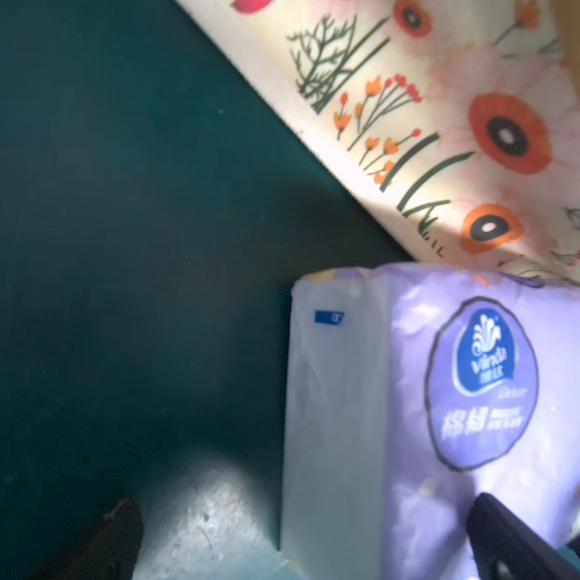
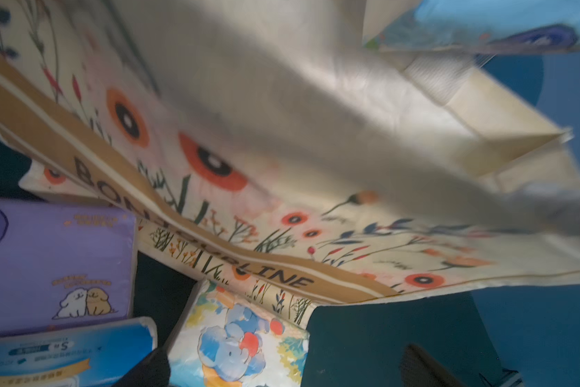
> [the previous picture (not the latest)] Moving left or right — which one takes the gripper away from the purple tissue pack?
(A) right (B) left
(B) left
